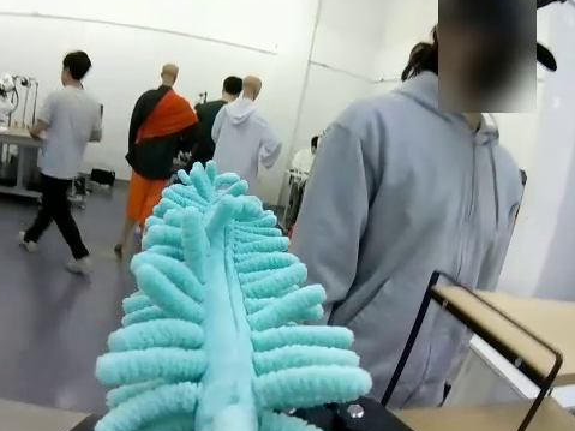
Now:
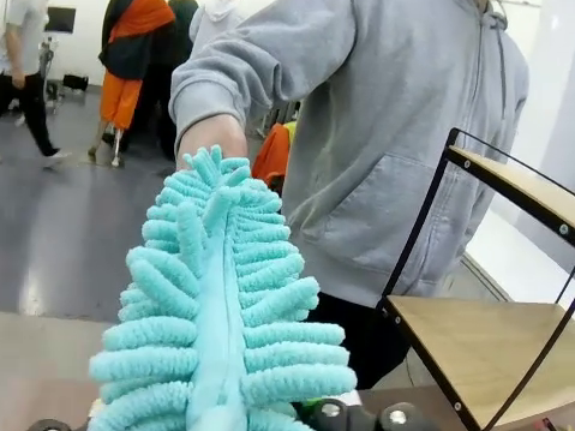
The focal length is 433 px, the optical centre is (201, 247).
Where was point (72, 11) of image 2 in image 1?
[100, 107]
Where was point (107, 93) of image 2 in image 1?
[134, 191]
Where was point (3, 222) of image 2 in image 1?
[31, 316]
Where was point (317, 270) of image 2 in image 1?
hidden
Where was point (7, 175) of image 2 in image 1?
[36, 269]
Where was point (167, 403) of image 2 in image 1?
moved
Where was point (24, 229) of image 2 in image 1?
[52, 324]
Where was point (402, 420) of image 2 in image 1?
on the gripper
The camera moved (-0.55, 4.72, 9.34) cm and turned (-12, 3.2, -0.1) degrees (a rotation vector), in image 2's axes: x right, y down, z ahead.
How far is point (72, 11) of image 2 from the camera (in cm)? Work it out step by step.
In image 1: (100, 107)
Lens distortion: too large to triangulate
Estimated depth ≈ 449.5 cm
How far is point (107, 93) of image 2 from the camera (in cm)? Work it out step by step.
In image 1: (134, 191)
Lens distortion: too large to triangulate
Estimated depth ≈ 361.5 cm
